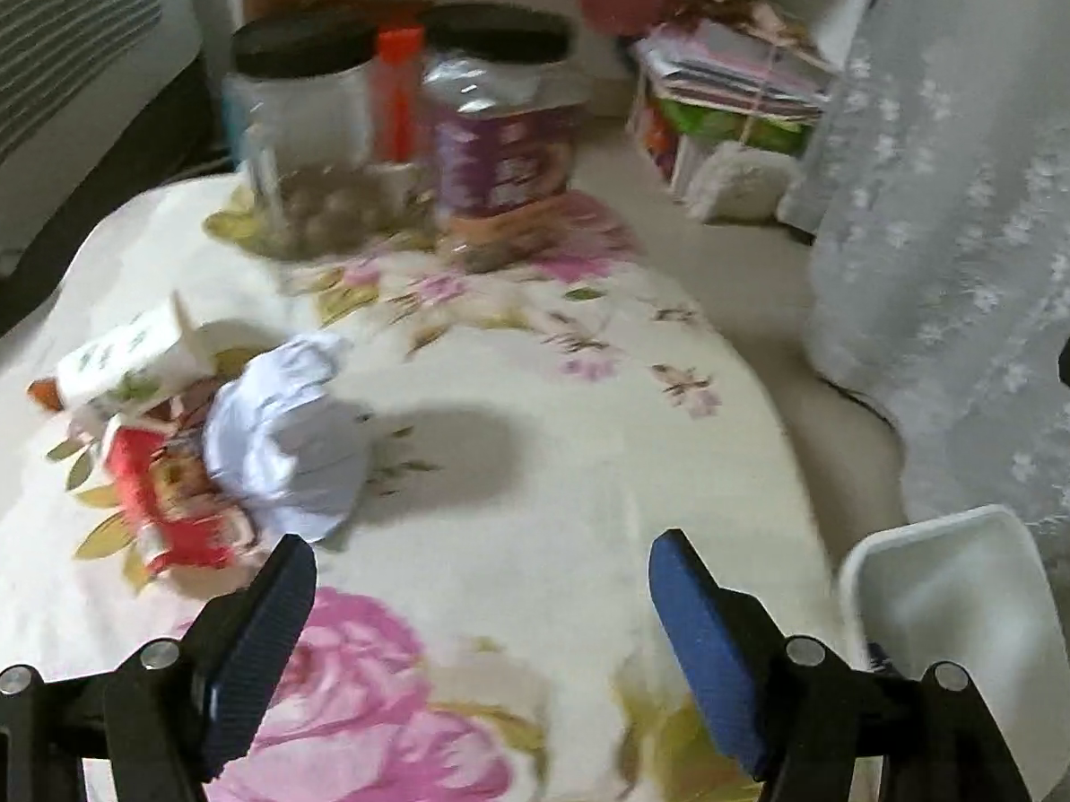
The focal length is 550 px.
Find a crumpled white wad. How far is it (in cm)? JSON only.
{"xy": [288, 436], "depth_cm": 19.4}
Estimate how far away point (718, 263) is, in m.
0.829
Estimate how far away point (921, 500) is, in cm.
49.2
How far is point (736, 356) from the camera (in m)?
0.344
